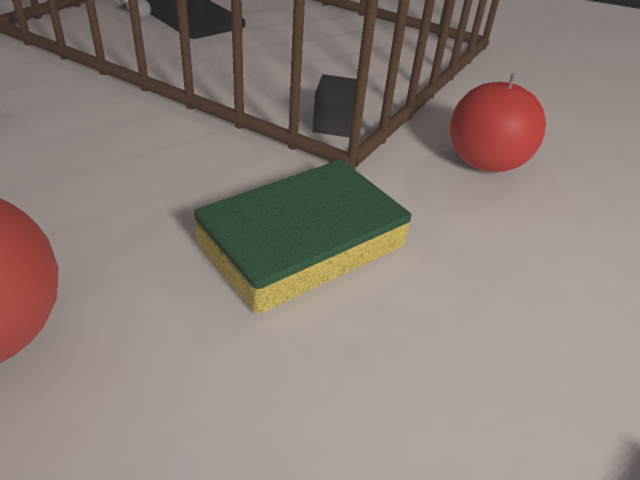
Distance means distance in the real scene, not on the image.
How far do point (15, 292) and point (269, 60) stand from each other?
372 millimetres

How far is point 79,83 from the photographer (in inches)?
18.27

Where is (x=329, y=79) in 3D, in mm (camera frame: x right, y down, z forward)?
(7, -125, 427)

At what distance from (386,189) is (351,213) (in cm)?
7.3

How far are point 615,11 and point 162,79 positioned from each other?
605 mm

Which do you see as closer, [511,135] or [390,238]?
[390,238]

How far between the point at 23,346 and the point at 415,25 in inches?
20.67

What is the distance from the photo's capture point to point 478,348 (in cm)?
27.8

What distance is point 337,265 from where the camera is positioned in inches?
11.81

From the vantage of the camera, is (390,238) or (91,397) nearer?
(91,397)

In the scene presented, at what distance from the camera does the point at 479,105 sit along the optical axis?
37.0 cm

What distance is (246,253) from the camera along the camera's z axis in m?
0.28

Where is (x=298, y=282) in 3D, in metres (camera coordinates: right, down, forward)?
(-0.011, 0.022, 0.287)

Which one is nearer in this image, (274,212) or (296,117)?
(274,212)

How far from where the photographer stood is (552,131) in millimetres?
460

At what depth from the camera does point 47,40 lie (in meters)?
0.50

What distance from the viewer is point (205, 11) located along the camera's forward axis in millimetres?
593

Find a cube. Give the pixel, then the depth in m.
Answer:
(334, 105), 0.412 m
